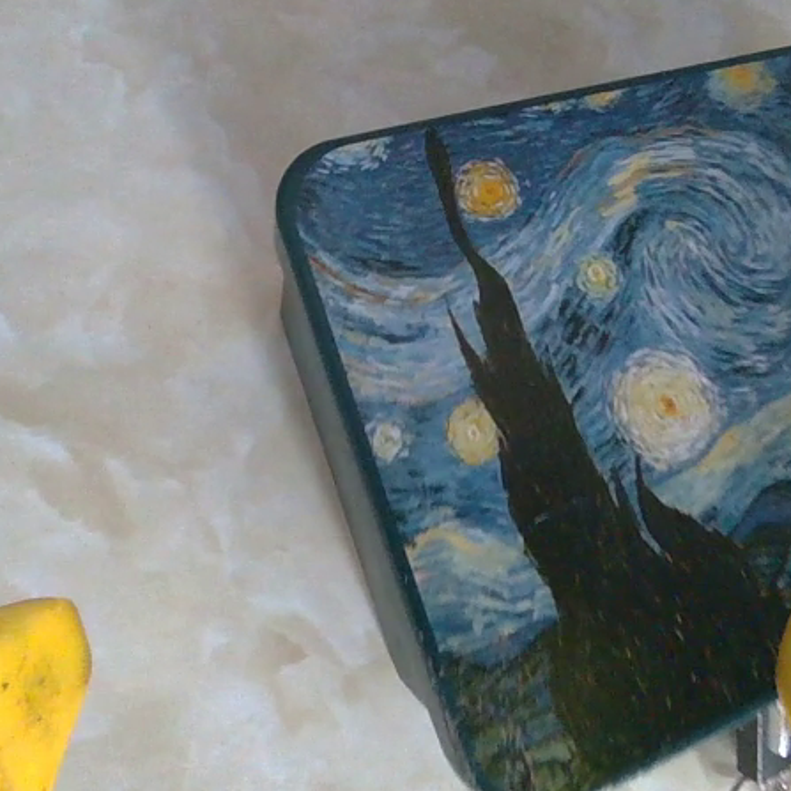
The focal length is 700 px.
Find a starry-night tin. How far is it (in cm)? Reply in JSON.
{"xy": [648, 345], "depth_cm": 13.9}
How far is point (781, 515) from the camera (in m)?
0.139
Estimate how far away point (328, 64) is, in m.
0.214
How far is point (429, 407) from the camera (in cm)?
12.6
